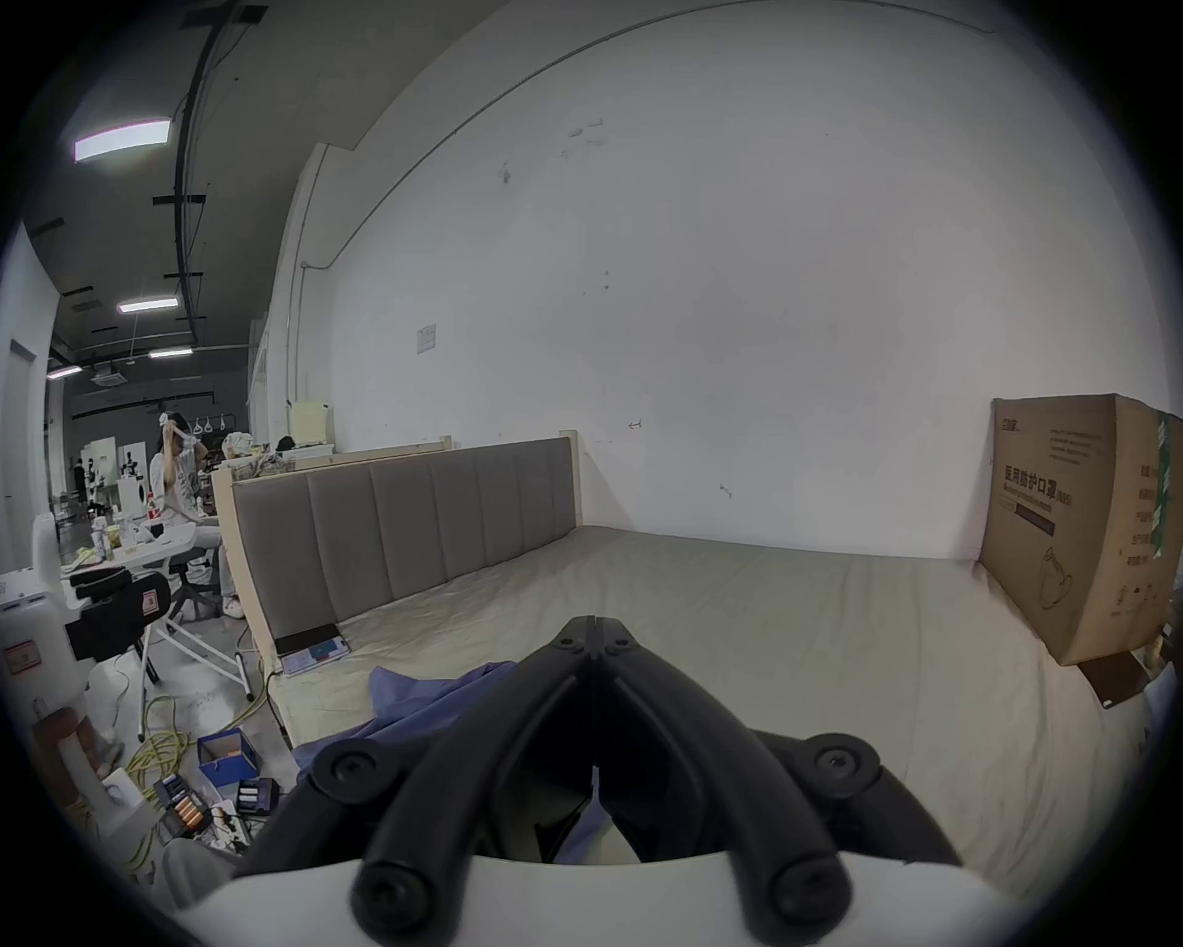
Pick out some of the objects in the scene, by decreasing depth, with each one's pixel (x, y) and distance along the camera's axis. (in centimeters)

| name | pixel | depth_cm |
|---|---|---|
| grey upholstered headboard | [326, 545] | 61.6 |
| blue cloth | [405, 707] | 38.6 |

